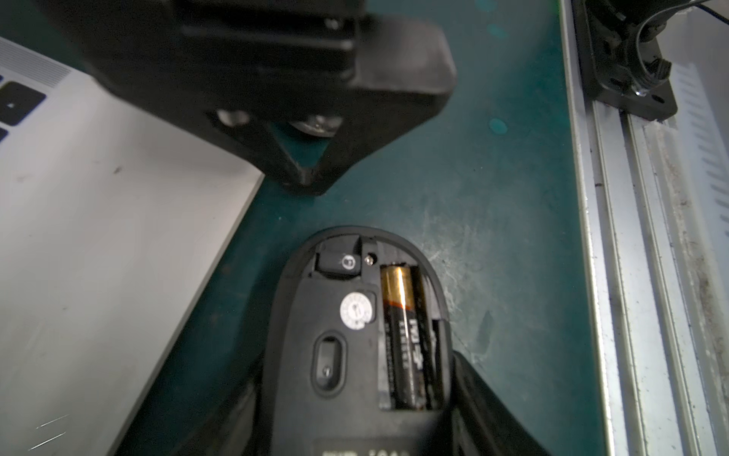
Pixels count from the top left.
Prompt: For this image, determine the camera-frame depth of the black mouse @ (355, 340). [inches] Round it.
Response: 3 inches

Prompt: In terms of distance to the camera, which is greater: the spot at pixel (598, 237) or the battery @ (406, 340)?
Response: the spot at pixel (598, 237)

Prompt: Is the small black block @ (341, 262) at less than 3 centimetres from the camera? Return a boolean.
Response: false

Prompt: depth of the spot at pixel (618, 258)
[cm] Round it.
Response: 15 centimetres

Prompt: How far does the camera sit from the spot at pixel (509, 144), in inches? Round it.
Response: 6 inches

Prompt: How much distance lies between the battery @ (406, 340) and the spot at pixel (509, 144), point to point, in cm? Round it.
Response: 14 centimetres

